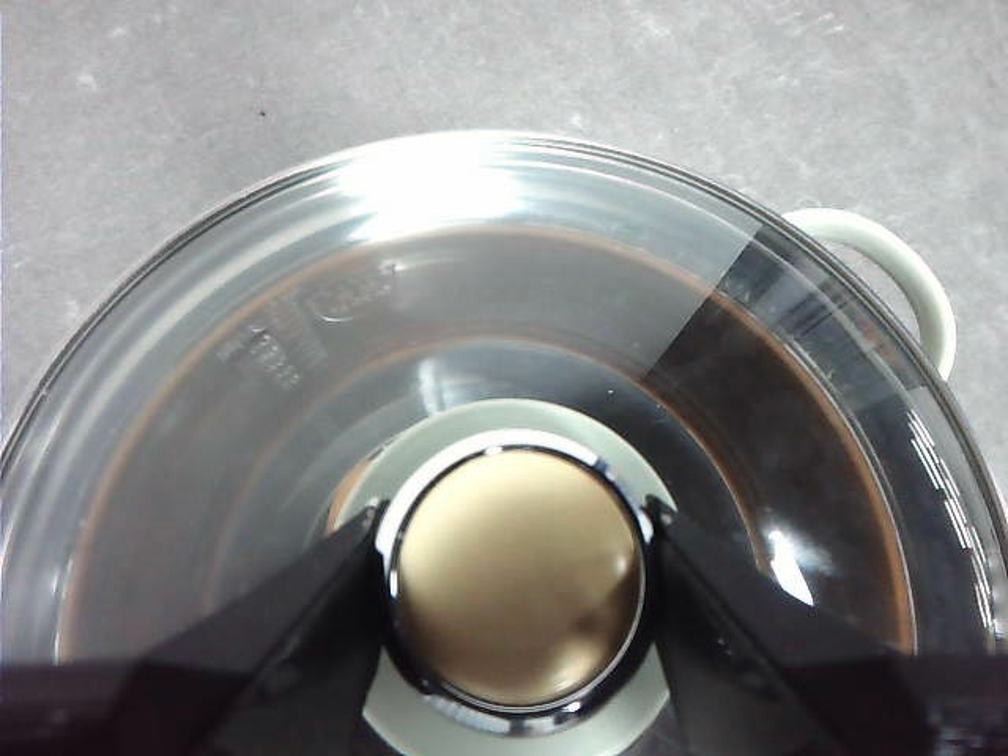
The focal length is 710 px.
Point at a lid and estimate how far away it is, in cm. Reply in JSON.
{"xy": [400, 282], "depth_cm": 17.7}
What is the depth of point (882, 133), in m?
0.369
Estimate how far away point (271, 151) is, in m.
0.350
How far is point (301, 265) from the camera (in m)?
0.171
